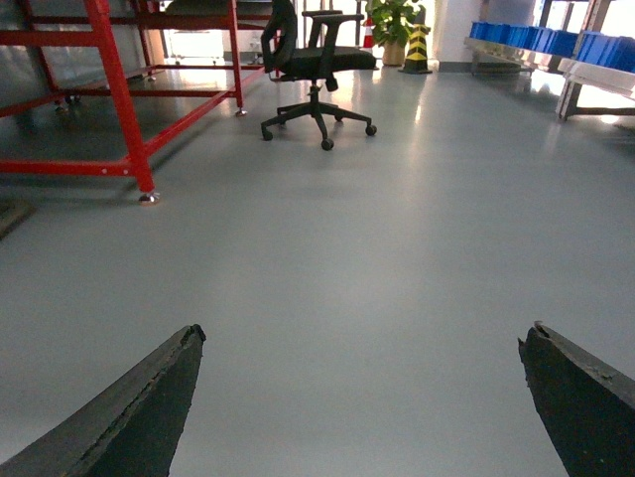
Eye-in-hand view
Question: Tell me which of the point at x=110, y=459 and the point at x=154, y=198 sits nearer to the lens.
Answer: The point at x=110, y=459

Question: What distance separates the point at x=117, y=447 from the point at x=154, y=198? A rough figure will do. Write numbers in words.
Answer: One hundred sixty centimetres

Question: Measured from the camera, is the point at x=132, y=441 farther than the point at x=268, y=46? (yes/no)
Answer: No

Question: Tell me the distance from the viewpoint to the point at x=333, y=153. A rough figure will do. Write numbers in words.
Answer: Two hundred two centimetres

